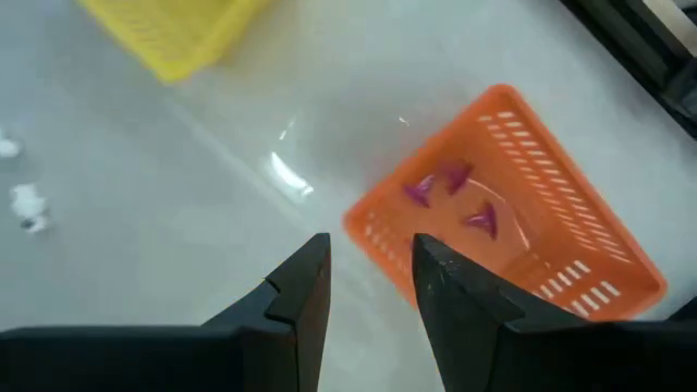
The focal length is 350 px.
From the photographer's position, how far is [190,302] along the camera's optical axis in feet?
0.88

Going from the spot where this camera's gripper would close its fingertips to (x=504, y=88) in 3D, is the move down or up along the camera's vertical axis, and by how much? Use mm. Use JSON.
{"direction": "up", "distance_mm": 71}

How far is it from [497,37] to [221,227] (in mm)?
225

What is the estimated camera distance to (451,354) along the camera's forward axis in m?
0.08

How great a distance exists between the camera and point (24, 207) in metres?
0.25

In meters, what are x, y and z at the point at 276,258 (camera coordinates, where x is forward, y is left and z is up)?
(0.259, 0.052, -0.047)

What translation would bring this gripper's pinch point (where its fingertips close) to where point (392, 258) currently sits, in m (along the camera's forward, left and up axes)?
(0.104, -0.017, -0.020)

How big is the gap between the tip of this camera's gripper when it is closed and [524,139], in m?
0.14

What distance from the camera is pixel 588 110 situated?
229mm

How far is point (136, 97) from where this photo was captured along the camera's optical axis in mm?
240

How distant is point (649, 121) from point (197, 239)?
0.32 meters

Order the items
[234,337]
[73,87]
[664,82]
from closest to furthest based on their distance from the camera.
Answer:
1. [234,337]
2. [664,82]
3. [73,87]

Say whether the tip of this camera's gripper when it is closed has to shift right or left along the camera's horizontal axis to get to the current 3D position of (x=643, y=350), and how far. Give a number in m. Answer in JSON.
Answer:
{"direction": "right", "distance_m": 0.020}

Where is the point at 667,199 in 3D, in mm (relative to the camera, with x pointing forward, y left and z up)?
(238, -218, -4)

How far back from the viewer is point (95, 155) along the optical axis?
9.81 inches

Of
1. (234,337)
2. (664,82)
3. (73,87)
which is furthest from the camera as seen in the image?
(73,87)

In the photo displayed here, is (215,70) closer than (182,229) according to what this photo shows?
Yes

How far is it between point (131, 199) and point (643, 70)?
1.152ft

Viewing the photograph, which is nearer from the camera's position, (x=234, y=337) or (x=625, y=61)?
(x=234, y=337)

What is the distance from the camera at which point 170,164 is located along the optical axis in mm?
248

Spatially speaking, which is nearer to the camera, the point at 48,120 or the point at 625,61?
the point at 625,61

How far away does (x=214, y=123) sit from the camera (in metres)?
0.24

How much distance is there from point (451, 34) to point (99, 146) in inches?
9.89

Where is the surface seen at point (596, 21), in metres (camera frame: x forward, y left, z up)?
(0.213, -0.152, 0.105)

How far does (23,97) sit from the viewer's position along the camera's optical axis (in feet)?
0.80

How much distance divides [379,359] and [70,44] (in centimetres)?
31.3

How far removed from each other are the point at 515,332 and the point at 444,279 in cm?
2.5
